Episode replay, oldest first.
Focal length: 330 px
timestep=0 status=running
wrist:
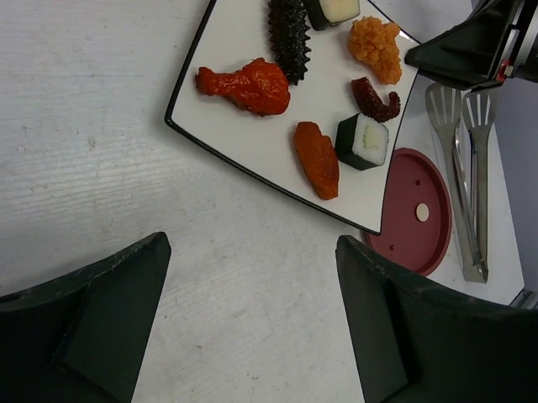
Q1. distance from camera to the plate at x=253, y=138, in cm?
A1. 24.9 centimeters

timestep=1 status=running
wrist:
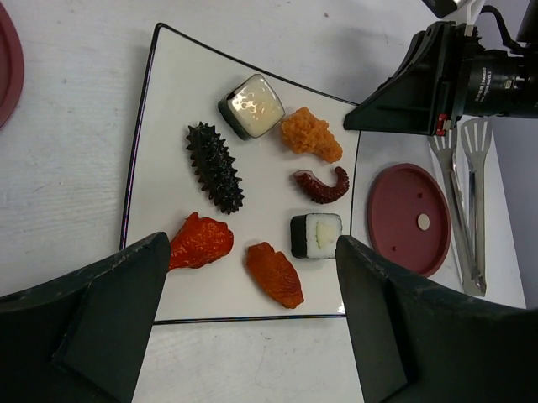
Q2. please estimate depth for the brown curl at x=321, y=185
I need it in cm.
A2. 31.6 centimeters

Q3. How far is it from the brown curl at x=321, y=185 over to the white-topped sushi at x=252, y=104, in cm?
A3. 10.2 centimeters

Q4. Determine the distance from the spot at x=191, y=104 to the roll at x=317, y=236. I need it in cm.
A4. 15.5 centimeters

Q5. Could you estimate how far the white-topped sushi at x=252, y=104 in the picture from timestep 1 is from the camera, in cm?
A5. 26.7 centimeters

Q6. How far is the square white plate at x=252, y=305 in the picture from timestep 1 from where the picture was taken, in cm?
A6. 28.8 centimeters

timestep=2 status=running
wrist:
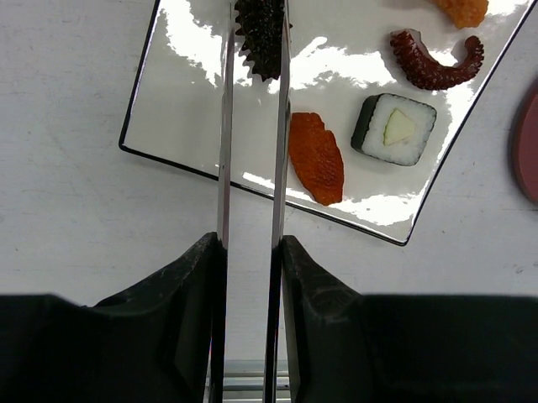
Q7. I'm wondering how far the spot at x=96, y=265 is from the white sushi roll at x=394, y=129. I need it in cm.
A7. 24.4 centimeters

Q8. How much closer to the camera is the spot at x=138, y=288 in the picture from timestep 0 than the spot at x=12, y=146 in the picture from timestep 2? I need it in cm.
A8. 11.3 centimeters

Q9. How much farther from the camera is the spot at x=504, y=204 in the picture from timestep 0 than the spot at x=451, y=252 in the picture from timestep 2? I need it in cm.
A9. 27.0 centimeters

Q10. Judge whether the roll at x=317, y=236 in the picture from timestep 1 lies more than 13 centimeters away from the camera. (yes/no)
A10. yes

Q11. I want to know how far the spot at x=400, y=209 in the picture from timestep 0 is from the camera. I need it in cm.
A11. 36.4 centimeters

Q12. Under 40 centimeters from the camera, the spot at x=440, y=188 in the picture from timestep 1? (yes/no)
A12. no

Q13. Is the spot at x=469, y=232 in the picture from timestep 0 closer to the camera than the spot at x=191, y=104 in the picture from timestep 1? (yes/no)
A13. no

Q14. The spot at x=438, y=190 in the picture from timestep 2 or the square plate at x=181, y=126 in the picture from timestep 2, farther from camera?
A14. the spot at x=438, y=190 in the picture from timestep 2

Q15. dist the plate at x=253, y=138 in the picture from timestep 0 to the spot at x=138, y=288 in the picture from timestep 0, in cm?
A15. 15.9 centimeters

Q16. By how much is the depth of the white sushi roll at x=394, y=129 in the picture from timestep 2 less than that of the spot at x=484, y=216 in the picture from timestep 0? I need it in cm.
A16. 23.4 centimeters

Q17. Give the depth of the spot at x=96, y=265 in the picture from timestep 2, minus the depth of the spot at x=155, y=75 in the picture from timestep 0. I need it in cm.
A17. 4.1 centimeters

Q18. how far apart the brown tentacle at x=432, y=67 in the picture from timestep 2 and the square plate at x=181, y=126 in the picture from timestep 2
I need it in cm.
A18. 16.5 centimeters

